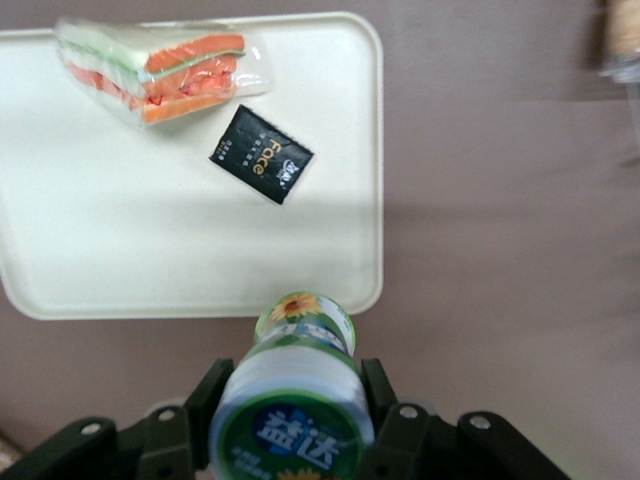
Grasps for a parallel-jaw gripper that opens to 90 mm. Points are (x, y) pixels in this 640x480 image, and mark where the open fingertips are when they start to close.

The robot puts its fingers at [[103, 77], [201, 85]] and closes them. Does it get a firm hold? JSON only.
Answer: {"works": false, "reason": "slips"}

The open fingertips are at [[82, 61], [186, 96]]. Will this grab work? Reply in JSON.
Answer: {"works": false, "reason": "slips"}

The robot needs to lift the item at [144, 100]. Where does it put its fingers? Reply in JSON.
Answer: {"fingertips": [[121, 18], [126, 130]]}

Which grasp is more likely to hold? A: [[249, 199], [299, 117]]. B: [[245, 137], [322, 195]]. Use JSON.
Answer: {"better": "A", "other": "finger_hits_object"}

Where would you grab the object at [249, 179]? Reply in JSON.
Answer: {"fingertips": [[244, 189], [288, 117]]}

